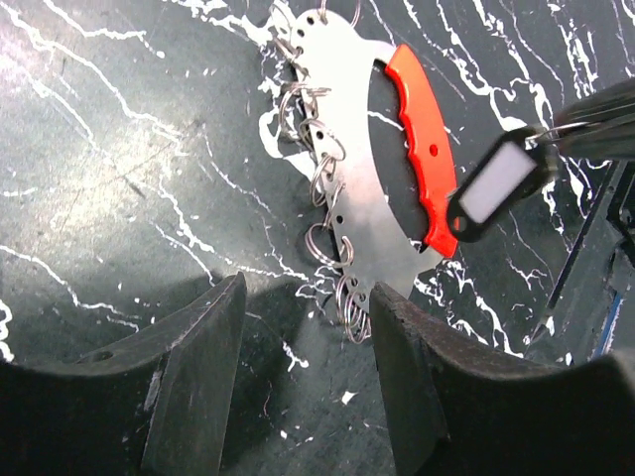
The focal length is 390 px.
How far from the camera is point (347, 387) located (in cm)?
17.8

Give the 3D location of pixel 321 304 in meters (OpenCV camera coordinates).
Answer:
(0.005, 0.029, 0.175)

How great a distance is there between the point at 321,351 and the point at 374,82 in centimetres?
13.8

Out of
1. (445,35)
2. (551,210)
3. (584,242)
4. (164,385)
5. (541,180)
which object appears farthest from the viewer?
(584,242)

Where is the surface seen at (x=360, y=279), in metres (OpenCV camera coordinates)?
(0.024, 0.018, 0.184)

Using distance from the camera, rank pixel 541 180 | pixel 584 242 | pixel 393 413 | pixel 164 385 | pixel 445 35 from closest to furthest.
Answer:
pixel 164 385, pixel 393 413, pixel 541 180, pixel 445 35, pixel 584 242

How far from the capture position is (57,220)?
0.128 meters

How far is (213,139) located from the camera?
15.7cm

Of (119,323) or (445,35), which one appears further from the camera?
(445,35)

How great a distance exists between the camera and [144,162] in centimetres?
14.3

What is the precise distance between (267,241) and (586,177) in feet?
0.930

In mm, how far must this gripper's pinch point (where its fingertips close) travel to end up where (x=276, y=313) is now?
23

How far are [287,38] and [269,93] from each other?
30 mm

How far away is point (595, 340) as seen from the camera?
299 millimetres

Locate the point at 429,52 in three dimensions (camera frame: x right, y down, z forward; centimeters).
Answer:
(7.0, -11.1, 22.6)

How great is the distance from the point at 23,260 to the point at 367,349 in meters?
0.142

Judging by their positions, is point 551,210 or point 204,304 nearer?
point 204,304

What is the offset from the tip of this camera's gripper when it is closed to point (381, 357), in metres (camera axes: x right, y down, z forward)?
(0.025, 0.019, -0.024)

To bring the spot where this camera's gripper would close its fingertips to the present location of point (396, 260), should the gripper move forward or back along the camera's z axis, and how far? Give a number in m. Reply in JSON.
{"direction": "forward", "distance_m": 0.048}

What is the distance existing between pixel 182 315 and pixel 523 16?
31.9 cm

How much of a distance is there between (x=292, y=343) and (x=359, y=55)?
0.479ft

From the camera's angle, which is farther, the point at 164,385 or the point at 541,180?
the point at 541,180

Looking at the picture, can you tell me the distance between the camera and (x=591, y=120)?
116 millimetres

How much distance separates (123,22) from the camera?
143mm

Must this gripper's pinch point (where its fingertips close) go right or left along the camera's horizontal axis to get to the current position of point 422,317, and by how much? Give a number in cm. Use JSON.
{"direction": "right", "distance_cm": 3.1}

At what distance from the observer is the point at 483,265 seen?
23.4 cm

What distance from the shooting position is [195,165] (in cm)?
15.3
